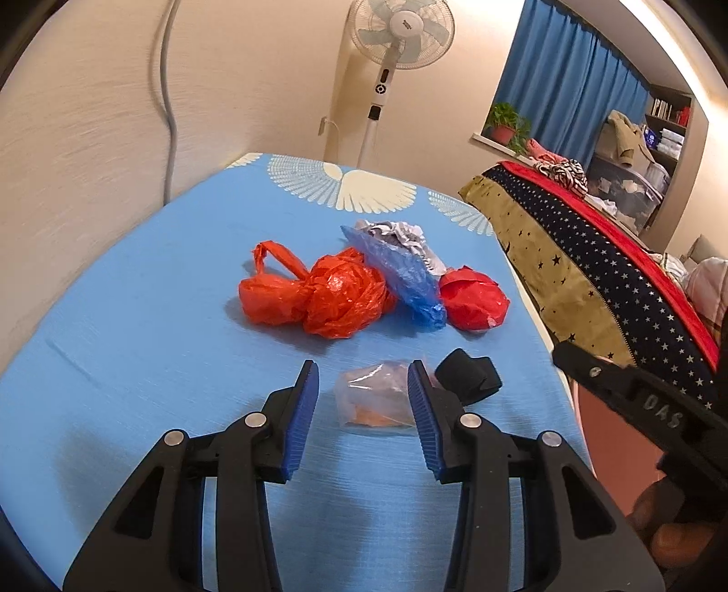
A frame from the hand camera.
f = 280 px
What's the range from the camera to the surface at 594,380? Approx. 11.1 cm.
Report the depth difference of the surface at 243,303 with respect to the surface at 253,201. Approx. -14.7 cm.
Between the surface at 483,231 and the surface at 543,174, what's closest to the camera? The surface at 483,231.
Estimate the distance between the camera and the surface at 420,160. Approx. 139.5 cm.
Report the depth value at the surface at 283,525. Approx. 9.8 cm.
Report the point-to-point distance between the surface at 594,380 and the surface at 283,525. Approx. 17.8 cm.
